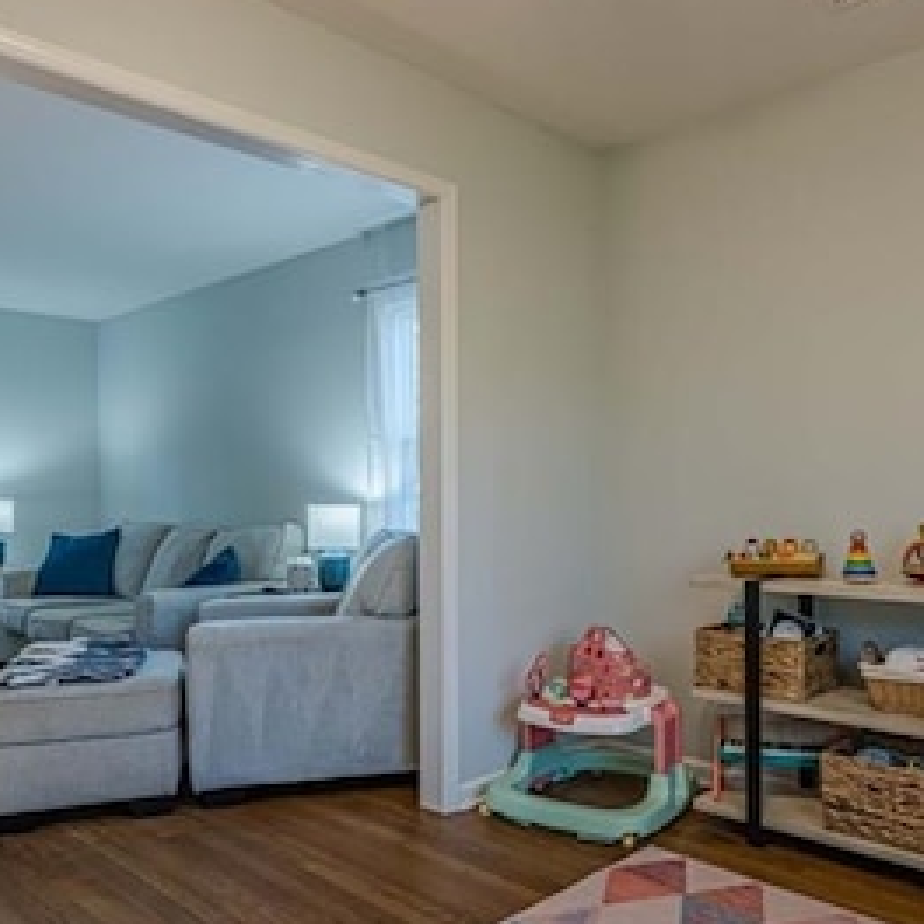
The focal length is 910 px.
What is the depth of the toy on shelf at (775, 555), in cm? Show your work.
Edges: (724, 559), (825, 556)
True span ≈ 31.3 cm
Span in the image = √((825 − 724)² + (559 − 556)²) = 101 px
Depth = focal length × true span ÷ span in the image = 910 × 31.3 ÷ 101 = 282.0 cm
